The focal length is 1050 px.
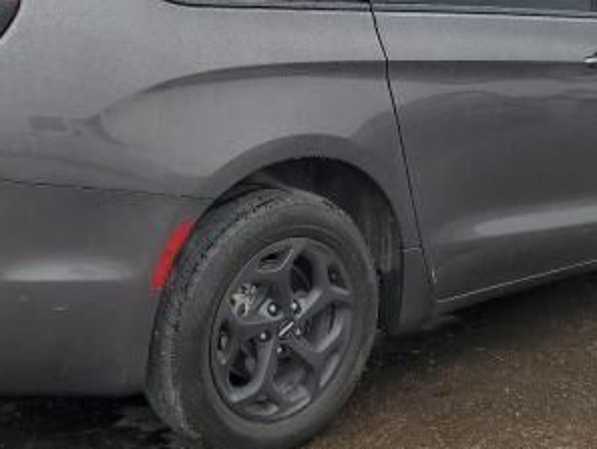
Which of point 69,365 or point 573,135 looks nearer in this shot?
point 69,365

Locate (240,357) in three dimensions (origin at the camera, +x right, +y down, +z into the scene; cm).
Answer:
(-16, 36, 295)

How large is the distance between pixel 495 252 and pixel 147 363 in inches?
50.7

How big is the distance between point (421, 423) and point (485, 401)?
10.8 inches

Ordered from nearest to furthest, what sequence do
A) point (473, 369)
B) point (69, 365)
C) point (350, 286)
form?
1. point (69, 365)
2. point (350, 286)
3. point (473, 369)

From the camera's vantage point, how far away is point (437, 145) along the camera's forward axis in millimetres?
3208

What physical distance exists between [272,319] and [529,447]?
87 cm

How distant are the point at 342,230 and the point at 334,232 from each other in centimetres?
3

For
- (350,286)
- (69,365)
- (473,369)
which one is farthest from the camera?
(473,369)

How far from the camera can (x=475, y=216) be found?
3.40 meters

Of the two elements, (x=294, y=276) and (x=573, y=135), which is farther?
(x=573, y=135)

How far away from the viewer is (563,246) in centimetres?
372

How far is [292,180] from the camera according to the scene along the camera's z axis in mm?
3017

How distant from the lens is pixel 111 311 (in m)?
2.61

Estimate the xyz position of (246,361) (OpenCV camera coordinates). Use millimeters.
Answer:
(-145, 375, 2954)

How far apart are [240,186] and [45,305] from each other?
0.62 meters

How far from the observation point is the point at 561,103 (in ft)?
11.6

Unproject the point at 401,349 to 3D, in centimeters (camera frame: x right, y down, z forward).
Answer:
(37, 45, 389)

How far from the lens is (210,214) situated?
109 inches

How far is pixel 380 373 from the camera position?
366 cm

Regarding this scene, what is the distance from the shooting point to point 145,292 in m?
2.65

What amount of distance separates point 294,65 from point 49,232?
2.67 ft
